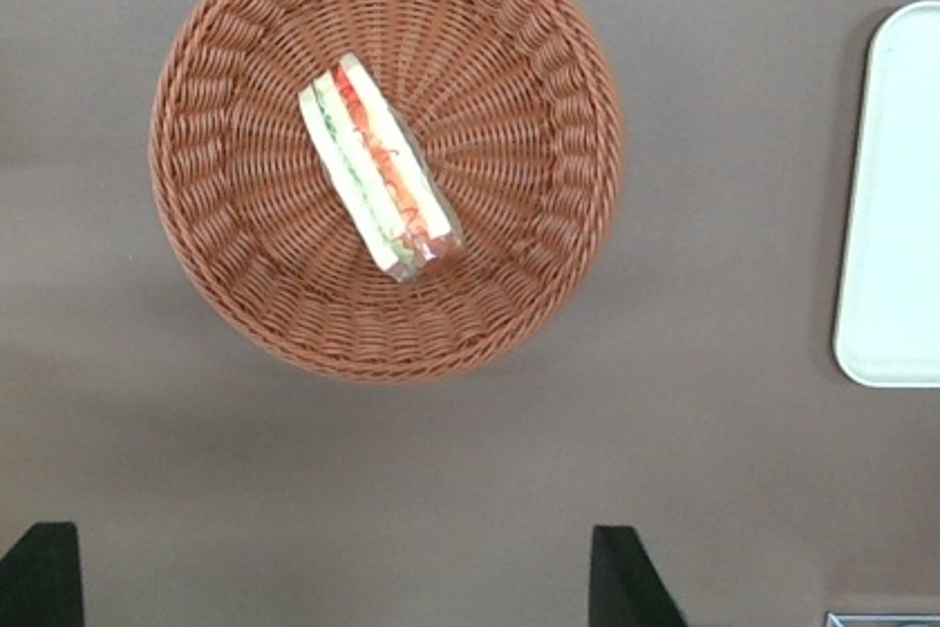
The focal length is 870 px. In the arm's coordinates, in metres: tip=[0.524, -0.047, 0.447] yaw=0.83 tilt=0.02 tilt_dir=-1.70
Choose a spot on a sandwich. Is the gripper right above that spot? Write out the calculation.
Sandwich: pixel (381, 166)
Going straight down, the gripper lands at: (390, 253)
Gap right in the image: about -0.005 m
Gap up in the image: about 0.046 m
Image right, in the arm's axes = (cos(yaw), sin(yaw)) = (cos(0.83), sin(0.83)) = (0.675, 0.738)
Image up, in the arm's axes = (-sin(yaw), cos(yaw)) = (-0.738, 0.675)
Move = gap right * image right + gap up * image up = -0.005 * (0.675, 0.738) + 0.046 * (-0.738, 0.675) = (-0.037, 0.027) m
Goal = tip + move = (0.524, -0.047) + (-0.037, 0.027) = (0.487, -0.020) m
Length of the move = sqrt((-0.037)^2 + 0.027^2) = 0.046 m
Lined up (within 0.02 m)? 0.046 >= 0.02, so no
